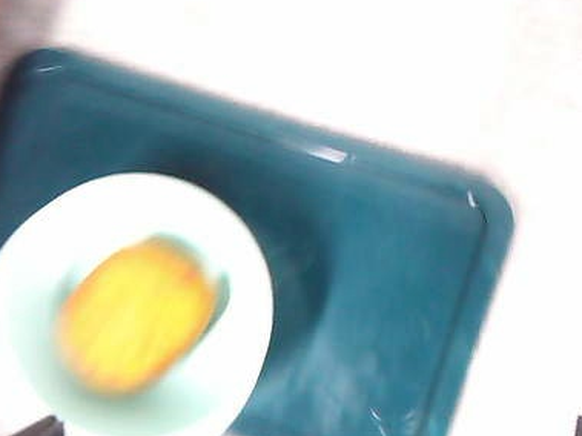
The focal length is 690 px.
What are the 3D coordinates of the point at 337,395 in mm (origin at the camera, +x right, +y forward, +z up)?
(22, 329, -86)

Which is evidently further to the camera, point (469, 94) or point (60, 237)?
point (469, 94)

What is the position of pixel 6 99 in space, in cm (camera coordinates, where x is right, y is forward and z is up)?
(-14.4, 36.6, 6.0)

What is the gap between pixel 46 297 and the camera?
31.4cm

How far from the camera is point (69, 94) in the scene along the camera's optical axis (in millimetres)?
363

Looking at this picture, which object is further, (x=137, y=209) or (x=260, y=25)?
(x=260, y=25)

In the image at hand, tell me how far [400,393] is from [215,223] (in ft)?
0.392

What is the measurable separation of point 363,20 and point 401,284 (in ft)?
0.438

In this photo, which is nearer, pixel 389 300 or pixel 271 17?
pixel 389 300

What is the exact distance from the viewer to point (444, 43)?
34.8cm

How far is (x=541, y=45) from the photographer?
0.342 metres

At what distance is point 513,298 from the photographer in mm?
329

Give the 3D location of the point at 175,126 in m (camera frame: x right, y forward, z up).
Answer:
(-0.058, 0.355, 0.046)

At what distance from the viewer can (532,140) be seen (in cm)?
33.7

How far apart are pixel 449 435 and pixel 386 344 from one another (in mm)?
53

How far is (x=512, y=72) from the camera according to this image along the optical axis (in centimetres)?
34.2

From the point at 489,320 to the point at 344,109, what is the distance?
0.413 feet

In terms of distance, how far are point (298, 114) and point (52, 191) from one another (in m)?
0.130

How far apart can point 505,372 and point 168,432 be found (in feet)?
0.527

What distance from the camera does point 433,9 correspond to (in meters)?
0.350

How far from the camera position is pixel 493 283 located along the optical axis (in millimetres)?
326
